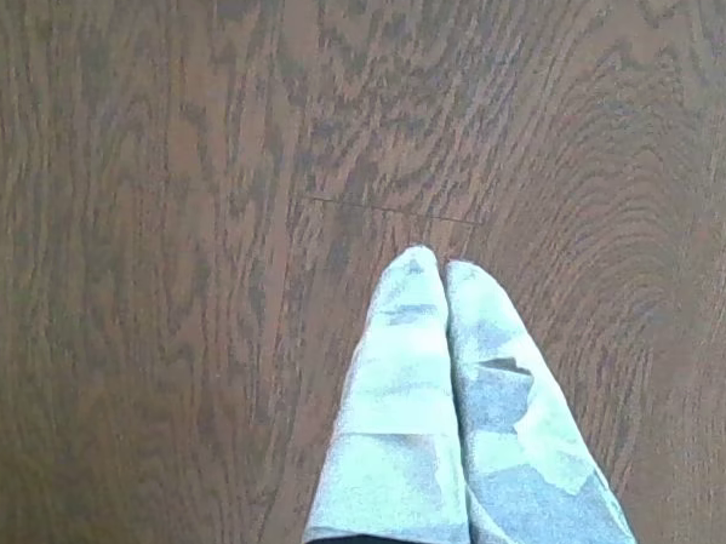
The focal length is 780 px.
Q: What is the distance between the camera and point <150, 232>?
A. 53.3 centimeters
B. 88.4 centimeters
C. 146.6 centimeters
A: A
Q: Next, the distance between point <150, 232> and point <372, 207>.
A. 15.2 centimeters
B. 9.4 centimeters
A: A
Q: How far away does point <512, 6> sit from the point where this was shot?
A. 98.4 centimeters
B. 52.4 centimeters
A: B
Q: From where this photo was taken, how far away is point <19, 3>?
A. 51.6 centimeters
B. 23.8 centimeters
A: A
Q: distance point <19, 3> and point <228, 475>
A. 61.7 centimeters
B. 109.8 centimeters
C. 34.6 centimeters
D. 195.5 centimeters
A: C
